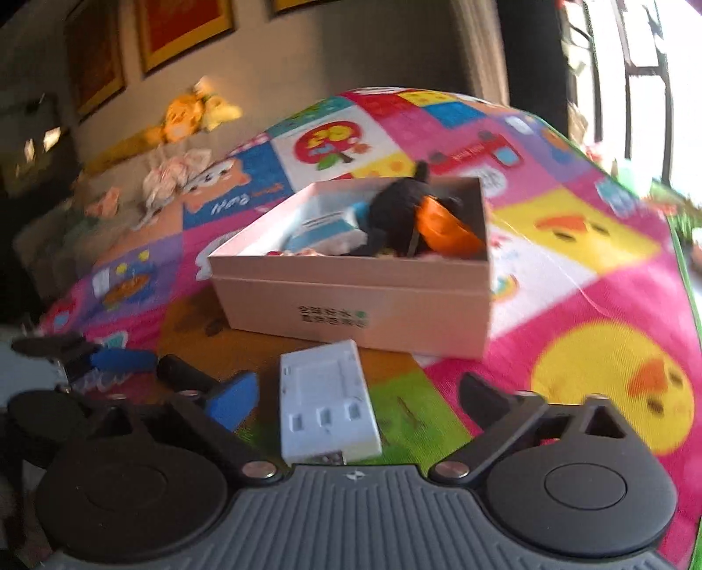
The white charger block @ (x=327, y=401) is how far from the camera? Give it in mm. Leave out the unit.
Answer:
163
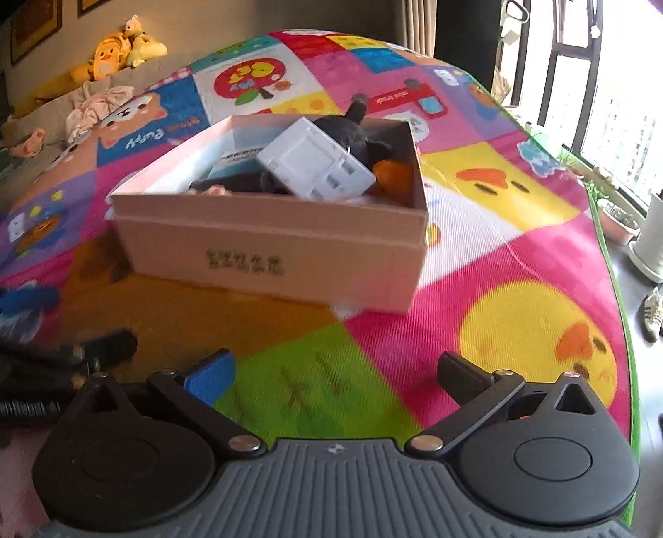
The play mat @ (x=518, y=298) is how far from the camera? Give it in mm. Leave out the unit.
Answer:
187
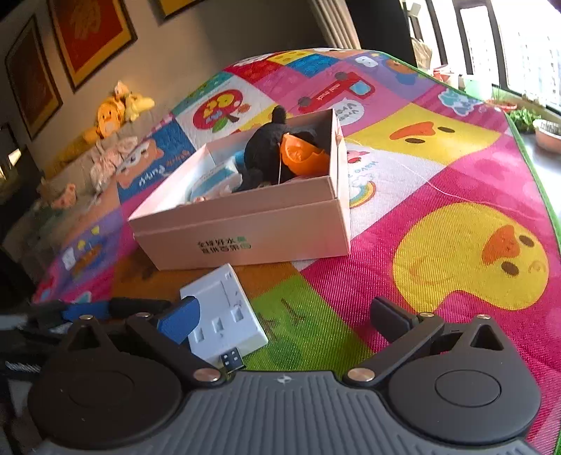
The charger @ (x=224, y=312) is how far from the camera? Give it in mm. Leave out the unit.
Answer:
164
